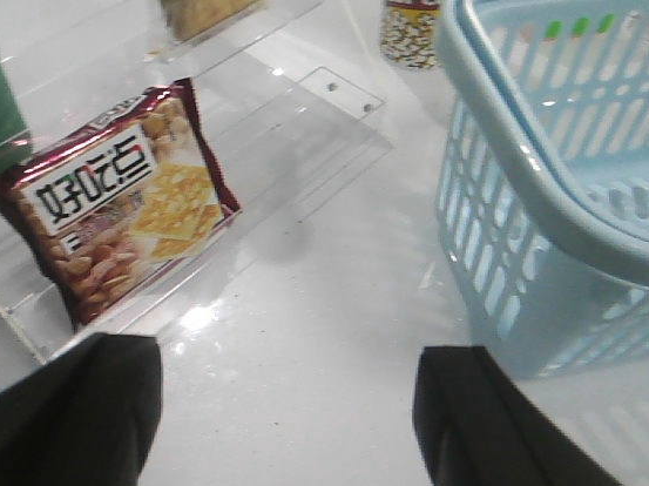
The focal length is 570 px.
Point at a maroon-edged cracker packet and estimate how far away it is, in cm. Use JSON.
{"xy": [126, 198], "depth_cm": 37.3}
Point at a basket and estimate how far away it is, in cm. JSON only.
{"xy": [554, 207], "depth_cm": 24.3}
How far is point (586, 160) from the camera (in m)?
0.487
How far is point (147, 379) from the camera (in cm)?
10.6
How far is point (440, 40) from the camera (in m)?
0.323
